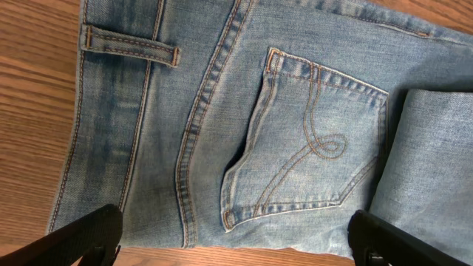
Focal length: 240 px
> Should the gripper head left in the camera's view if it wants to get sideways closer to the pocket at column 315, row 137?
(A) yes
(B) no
B
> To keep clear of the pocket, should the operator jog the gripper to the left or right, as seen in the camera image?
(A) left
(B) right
A
